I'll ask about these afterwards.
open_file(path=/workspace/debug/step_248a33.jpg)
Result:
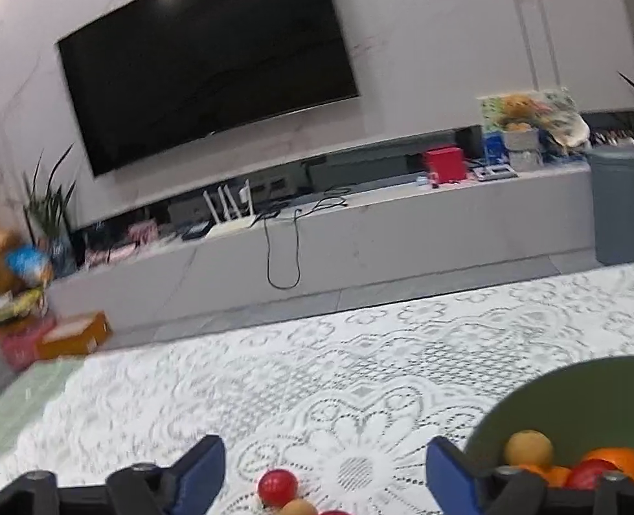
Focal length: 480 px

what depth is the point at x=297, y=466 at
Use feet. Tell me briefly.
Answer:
Depth: 1.2 ft.
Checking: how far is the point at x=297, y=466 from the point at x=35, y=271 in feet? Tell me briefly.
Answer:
roughly 7.3 ft
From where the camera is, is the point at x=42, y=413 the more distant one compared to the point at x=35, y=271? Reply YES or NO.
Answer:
NO
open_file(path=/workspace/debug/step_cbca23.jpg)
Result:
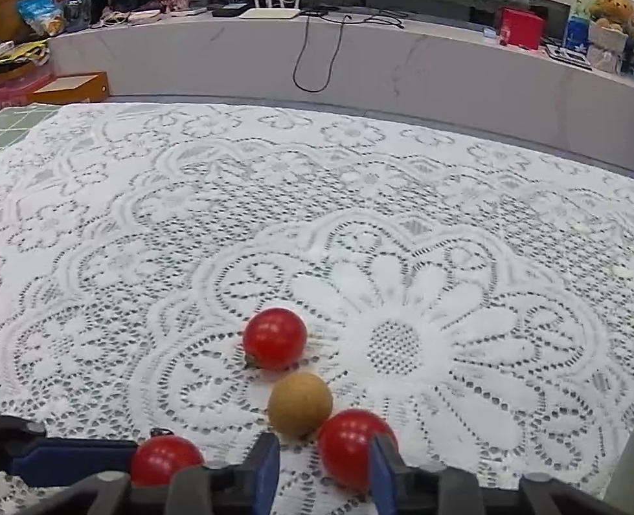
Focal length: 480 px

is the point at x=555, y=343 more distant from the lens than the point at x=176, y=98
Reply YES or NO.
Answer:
NO
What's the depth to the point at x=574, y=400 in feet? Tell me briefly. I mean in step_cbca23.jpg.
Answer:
0.7 ft or so.
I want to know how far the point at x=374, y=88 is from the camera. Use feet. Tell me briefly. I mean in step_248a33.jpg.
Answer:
Depth: 6.0 ft.
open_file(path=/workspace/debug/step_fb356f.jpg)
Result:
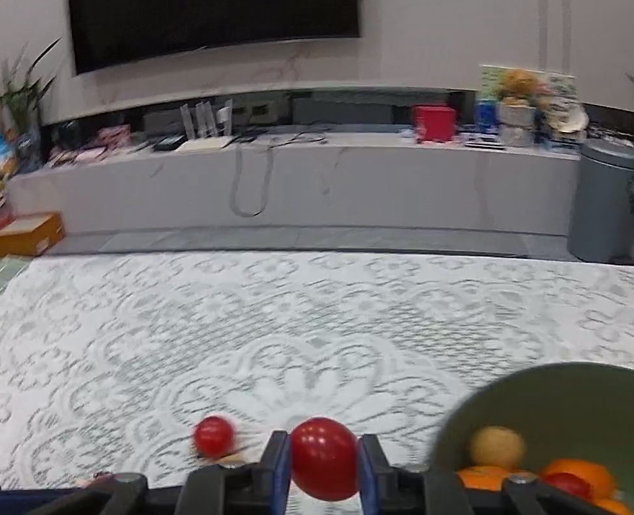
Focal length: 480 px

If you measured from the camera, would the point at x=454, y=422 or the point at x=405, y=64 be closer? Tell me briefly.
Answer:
The point at x=454, y=422.
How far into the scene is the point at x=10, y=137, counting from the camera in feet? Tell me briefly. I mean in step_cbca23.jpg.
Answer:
Roughly 1.6 ft from the viewpoint.
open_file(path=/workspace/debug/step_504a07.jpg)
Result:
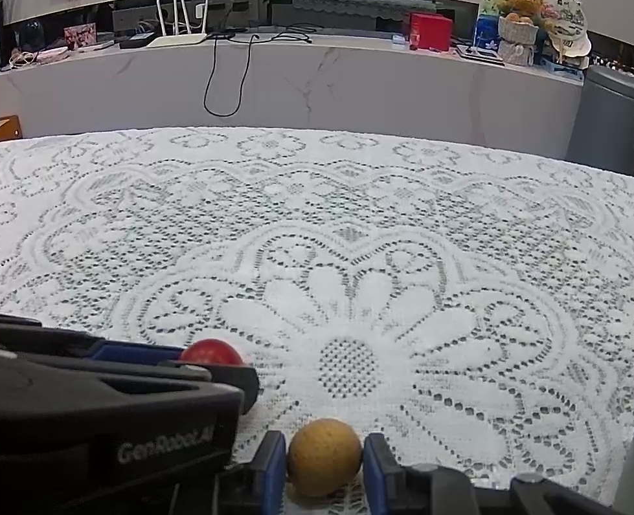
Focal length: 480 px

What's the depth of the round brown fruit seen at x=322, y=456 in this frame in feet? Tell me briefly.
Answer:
Close to 0.4 ft.
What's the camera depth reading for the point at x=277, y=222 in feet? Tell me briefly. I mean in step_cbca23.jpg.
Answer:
Roughly 1.1 ft.
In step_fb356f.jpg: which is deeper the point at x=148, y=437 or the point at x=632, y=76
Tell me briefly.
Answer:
I'd go with the point at x=632, y=76.
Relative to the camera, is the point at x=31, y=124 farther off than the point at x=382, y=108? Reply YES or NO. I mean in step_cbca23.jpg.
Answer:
NO
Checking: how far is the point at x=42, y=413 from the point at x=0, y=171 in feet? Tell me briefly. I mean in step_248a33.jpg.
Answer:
That's roughly 7.3 ft.
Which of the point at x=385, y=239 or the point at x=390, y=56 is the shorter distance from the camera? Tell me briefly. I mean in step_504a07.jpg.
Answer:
The point at x=385, y=239, it seems.
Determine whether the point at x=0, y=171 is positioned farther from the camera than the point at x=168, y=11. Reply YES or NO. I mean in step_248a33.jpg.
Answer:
YES
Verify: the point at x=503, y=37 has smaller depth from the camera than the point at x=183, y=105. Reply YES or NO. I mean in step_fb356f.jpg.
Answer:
YES
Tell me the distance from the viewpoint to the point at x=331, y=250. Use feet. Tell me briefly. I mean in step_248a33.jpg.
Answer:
The camera is 5.9 ft from the point at x=331, y=250.
